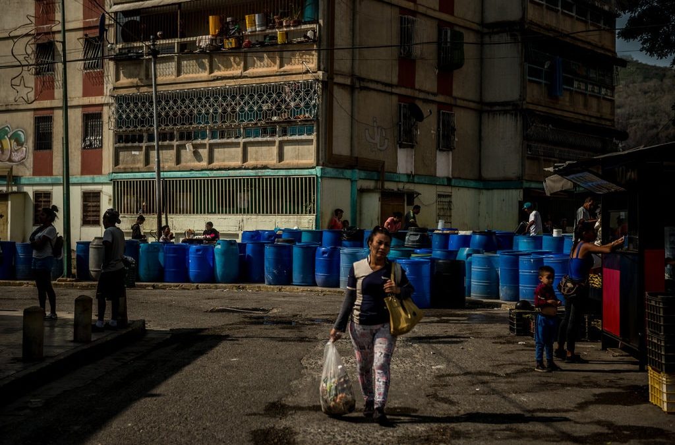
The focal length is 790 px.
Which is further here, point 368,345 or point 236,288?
point 236,288

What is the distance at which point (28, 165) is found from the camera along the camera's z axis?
32219 millimetres

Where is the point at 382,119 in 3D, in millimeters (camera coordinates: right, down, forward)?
(1600, -3643, 28109)

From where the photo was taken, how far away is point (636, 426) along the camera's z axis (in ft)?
21.4

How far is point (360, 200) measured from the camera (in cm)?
2762

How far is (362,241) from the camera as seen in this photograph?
20484 mm

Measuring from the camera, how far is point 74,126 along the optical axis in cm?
3134

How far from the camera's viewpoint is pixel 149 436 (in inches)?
246

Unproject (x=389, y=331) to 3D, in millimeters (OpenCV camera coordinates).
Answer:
(439, 923, 6730)

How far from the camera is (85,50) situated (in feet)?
102

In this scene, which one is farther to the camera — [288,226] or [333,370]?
[288,226]

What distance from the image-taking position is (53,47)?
32.0 metres

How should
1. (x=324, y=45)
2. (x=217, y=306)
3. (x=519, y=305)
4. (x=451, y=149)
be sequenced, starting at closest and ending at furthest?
(x=519, y=305) → (x=217, y=306) → (x=324, y=45) → (x=451, y=149)

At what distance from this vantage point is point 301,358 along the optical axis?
966cm

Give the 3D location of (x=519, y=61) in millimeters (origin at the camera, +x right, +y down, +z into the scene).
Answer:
(7415, -6543, 32281)

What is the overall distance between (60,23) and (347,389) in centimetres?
2875

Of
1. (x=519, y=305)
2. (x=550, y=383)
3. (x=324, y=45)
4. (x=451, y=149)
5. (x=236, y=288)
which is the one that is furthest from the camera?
(x=451, y=149)

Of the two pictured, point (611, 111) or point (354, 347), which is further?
point (611, 111)

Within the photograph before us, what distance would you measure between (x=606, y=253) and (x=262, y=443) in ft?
17.2

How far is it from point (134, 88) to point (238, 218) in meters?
6.67

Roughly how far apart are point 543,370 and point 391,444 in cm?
350

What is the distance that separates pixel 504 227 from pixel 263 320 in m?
20.6

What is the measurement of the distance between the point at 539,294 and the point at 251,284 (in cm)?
1124
